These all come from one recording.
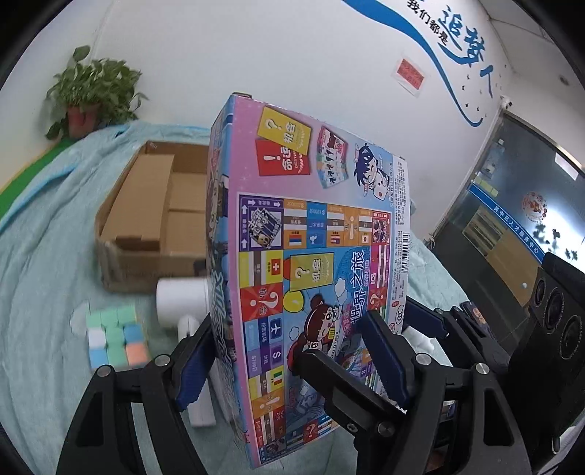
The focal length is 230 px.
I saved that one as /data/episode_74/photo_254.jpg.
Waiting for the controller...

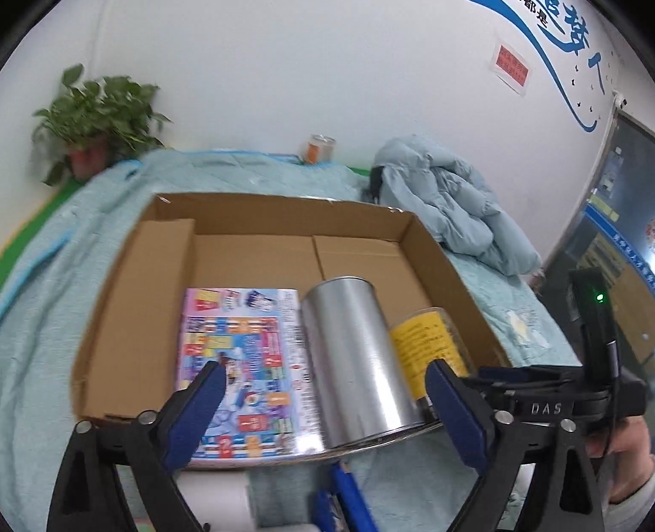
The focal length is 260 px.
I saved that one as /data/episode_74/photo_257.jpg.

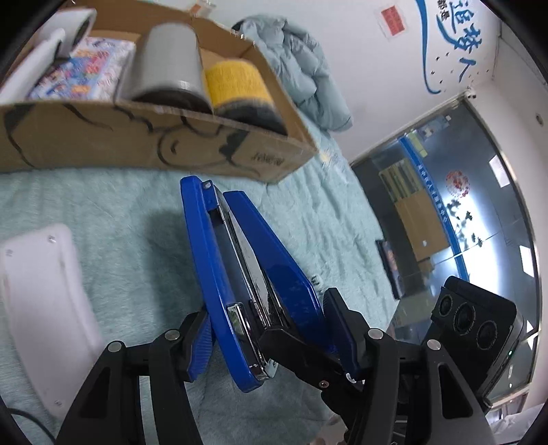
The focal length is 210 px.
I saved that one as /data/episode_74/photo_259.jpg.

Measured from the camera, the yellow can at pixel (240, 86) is 157 millimeters away.
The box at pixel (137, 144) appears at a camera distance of 112 millimeters.
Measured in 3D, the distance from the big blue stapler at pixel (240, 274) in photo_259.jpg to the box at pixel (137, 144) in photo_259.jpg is 113 millimeters.
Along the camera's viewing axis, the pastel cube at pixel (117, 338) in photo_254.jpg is 141 millimeters out.
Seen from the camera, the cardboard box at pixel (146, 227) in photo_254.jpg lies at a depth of 232 millimeters.
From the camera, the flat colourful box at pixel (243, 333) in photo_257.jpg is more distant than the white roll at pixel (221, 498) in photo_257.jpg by 125 millimeters.
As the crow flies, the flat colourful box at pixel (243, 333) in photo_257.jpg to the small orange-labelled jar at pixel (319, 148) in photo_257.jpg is 692 millimeters.
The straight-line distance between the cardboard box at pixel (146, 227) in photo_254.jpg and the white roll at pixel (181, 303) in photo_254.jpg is 107 millimeters.
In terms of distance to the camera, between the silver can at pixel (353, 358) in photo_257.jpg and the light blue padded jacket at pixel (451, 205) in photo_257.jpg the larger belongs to the light blue padded jacket.
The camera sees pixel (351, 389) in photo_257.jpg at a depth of 185 millimeters.
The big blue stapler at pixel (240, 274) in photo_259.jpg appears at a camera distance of 115 millimeters.
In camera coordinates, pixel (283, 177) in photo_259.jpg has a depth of 250 millimeters.
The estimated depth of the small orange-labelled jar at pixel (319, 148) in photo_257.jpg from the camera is 771 millimeters.
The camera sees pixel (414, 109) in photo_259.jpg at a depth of 1499 millimeters.
